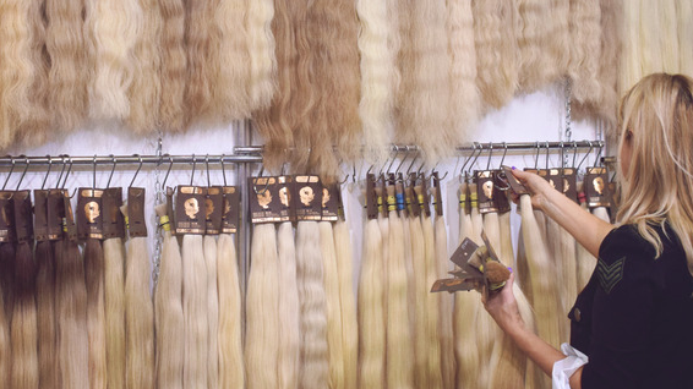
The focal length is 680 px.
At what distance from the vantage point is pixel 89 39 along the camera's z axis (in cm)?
226

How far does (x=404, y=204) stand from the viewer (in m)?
2.58

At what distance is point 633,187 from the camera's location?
179cm

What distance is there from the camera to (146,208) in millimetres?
2435

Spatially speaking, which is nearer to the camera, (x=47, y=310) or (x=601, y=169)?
(x=47, y=310)

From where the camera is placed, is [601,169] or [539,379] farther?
[601,169]

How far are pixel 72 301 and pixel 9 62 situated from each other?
794 mm

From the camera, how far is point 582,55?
278cm

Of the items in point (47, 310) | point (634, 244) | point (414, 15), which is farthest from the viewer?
point (414, 15)

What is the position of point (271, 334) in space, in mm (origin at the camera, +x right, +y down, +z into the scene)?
(-262, 487, 2348)

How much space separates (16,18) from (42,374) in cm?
116

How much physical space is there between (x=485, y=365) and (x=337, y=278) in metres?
0.63

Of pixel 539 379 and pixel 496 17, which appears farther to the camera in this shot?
pixel 496 17

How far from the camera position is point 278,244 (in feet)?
8.00

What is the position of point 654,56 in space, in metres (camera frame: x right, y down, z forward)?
(1.29, -0.58, 2.88)

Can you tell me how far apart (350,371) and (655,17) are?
6.40ft

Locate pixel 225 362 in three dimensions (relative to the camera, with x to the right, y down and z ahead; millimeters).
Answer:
(-413, 576, 2306)

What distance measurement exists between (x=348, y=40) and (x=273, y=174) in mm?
560

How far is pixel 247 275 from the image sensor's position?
2.47m

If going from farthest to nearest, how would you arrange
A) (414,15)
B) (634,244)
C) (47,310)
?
(414,15)
(47,310)
(634,244)

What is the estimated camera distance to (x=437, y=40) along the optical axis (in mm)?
2565

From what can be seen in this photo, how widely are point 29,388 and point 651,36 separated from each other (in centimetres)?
273

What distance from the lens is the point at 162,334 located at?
227 centimetres
